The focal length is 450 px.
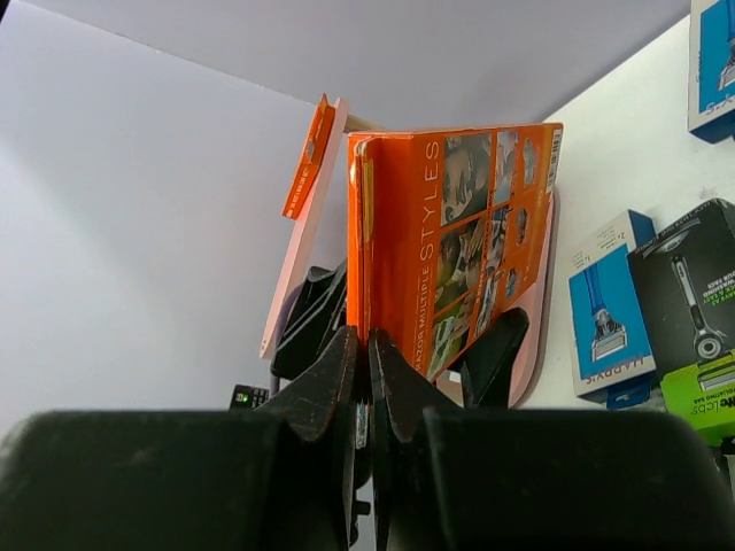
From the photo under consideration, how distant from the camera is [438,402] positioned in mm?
84

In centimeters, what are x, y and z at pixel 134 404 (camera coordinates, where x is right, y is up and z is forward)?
(-37.4, -21.2, 72.8)

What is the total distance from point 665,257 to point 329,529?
0.443 meters

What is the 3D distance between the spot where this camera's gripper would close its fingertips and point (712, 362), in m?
0.335

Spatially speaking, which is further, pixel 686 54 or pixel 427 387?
pixel 686 54

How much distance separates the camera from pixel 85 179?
2.512 feet

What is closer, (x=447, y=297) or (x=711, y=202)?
(x=447, y=297)

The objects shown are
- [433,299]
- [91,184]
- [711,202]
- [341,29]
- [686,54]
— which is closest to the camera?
[433,299]

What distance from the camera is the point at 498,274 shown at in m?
0.216

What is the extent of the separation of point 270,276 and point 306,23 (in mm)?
425

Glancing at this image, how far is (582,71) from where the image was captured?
2.246 feet

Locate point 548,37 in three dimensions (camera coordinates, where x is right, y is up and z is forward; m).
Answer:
(0.261, 0.338, 0.638)

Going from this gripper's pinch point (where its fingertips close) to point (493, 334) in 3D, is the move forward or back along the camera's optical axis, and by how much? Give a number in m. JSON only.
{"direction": "forward", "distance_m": 0.091}

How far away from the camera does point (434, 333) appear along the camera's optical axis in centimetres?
16.7

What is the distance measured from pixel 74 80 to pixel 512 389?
888 mm

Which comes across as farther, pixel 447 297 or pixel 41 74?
pixel 41 74

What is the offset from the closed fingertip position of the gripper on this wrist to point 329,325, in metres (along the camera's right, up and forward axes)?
(-0.016, -0.008, 0.089)

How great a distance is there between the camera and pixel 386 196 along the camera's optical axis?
0.428 feet

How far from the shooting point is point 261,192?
2.785 feet

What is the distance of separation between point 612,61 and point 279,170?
1.895 feet

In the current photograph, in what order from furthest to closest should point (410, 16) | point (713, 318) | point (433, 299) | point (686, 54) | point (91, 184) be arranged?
1. point (91, 184)
2. point (410, 16)
3. point (686, 54)
4. point (713, 318)
5. point (433, 299)

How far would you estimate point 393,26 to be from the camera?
684 mm

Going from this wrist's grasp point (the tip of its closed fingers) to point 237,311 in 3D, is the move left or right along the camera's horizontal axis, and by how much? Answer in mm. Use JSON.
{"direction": "left", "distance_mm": 223}

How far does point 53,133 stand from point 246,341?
0.484m

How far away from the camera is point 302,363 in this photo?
0.246m

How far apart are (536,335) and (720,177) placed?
0.276 metres

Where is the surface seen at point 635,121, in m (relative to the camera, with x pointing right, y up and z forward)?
(0.349, 0.198, 0.577)
